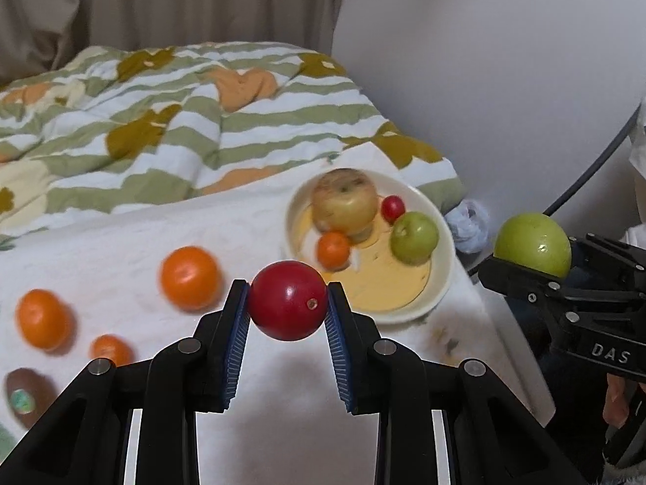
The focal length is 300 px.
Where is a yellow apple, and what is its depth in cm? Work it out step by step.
Position in the image: (343, 204)
Opposite edges: (311, 193), (376, 212)
Apparent span = sqrt((376 - 311)^2 + (212 - 193)^2) = 68 px
Physical span: about 7.0 cm
Distance from the camera = focal length * physical span / apparent span = 300 * 7.0 / 68 = 30.9 cm
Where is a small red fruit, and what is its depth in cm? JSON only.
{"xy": [392, 207], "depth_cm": 34.5}
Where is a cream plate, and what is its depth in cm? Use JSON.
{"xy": [432, 290], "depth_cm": 28.5}
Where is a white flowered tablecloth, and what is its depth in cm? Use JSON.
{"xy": [118, 300], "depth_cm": 25.6}
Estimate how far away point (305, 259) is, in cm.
30.9
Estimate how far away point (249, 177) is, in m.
0.583
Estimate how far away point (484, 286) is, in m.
0.142
